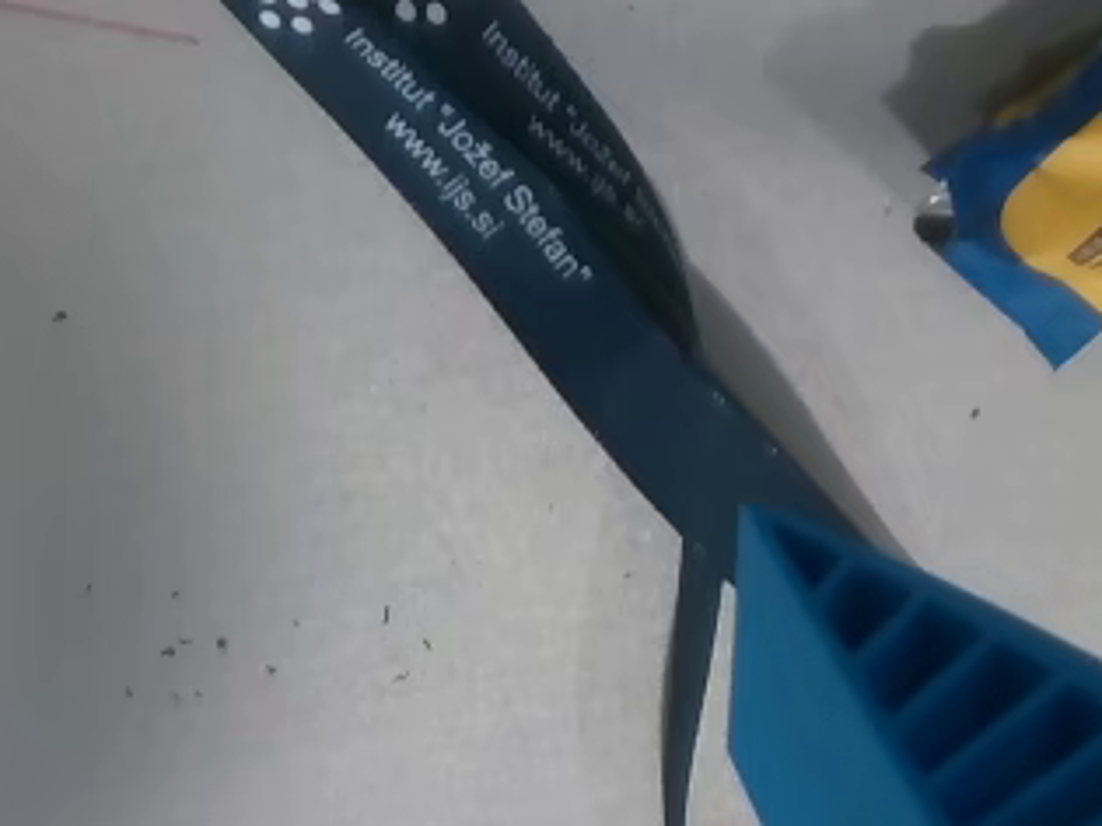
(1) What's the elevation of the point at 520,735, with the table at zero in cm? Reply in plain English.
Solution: Its height is 0.0cm.
